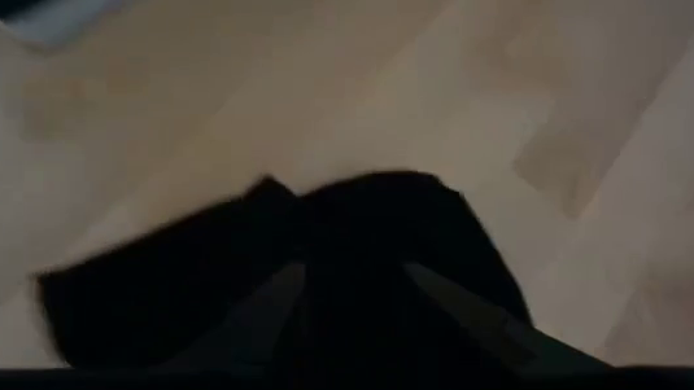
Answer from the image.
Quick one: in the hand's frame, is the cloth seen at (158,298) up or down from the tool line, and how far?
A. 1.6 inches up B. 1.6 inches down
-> B
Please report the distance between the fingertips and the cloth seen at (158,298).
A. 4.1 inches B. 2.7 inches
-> A
